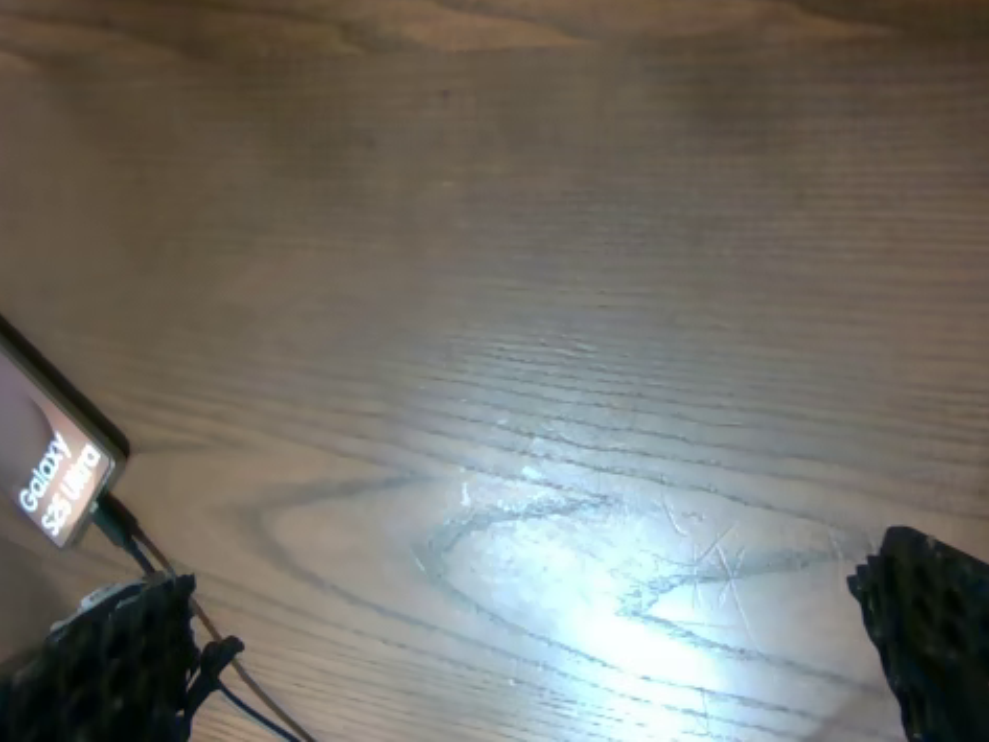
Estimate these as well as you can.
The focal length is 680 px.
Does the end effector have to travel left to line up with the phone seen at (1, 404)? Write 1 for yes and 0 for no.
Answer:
1
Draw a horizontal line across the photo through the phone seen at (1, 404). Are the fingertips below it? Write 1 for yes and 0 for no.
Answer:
1
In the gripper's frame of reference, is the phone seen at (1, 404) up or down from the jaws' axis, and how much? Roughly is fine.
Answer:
down by 4in
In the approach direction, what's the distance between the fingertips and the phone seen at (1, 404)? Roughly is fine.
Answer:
10in
